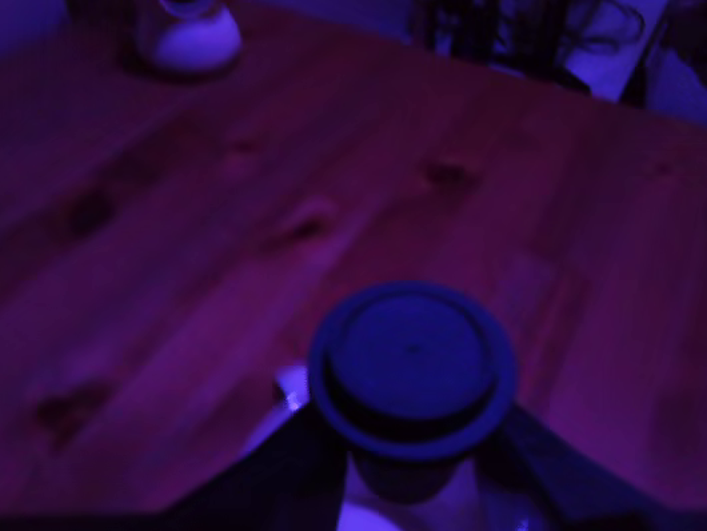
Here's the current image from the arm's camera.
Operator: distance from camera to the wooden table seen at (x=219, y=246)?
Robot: About 36.7 centimeters.
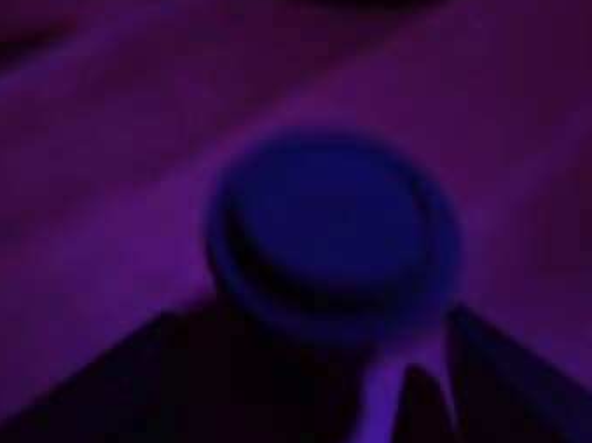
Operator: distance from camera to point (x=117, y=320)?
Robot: About 14.1 centimeters.
